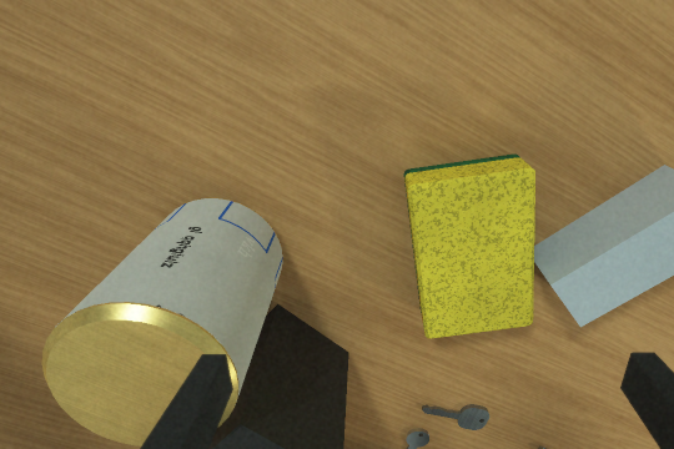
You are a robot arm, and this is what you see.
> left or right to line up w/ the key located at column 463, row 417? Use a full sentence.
With the gripper as reference, the key located at column 463, row 417 sits to the right.
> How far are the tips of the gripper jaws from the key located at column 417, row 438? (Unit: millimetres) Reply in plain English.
Straight-line range from the fingertips to the key located at column 417, row 438: 276 mm.
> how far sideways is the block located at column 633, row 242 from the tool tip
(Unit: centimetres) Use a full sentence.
The side offset from the fingertips to the block located at column 633, row 242 works out to 12.2 cm to the right.
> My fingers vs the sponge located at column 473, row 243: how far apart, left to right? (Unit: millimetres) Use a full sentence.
Relative to the jaws, the side-to-side position of the sponge located at column 473, row 243 is 40 mm to the right.
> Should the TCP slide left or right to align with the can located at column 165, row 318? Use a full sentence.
The can located at column 165, row 318 is positioned to the gripper's left.
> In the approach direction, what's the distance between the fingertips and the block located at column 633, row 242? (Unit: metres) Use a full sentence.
Ignoring sideways offset, the block located at column 633, row 242 is ahead of the fingertips along the gripper's pointing direction by 0.128 m.
